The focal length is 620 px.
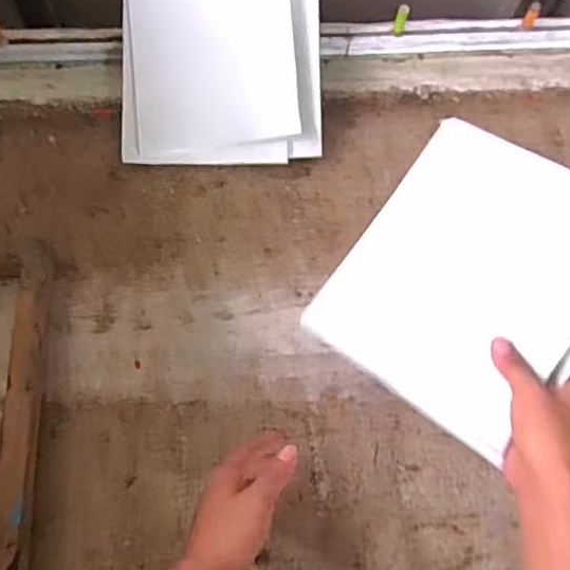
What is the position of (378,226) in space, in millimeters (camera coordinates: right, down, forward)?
(93, -62, 650)

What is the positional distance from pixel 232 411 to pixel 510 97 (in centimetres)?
56.7

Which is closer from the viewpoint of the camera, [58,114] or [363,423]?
[363,423]

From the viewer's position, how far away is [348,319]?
0.631 m

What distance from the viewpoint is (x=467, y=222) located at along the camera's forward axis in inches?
25.22

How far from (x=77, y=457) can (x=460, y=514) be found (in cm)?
39.2

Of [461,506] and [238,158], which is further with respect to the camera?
[238,158]

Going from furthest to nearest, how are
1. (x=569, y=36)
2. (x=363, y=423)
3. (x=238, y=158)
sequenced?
(x=569, y=36)
(x=238, y=158)
(x=363, y=423)

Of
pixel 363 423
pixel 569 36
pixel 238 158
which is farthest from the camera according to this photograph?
pixel 569 36

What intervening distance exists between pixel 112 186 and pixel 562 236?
0.507 m

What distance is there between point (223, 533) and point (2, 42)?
27.02 inches

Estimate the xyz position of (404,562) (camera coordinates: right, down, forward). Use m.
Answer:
(0.111, 0.263, 0.643)

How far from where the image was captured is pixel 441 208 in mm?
646

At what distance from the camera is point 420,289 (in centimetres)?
63.2

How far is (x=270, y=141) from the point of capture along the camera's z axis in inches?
30.38

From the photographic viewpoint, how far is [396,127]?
0.841 metres

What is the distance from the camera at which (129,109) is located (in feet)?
2.498

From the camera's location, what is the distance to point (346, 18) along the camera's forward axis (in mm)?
1294

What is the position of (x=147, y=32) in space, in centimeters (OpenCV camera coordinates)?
(-17.5, -32.3, 75.2)

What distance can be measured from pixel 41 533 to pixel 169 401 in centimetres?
17.7

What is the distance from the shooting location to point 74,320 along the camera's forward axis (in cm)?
69.8

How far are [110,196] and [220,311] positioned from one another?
204mm

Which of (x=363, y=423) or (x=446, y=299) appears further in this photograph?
(x=363, y=423)
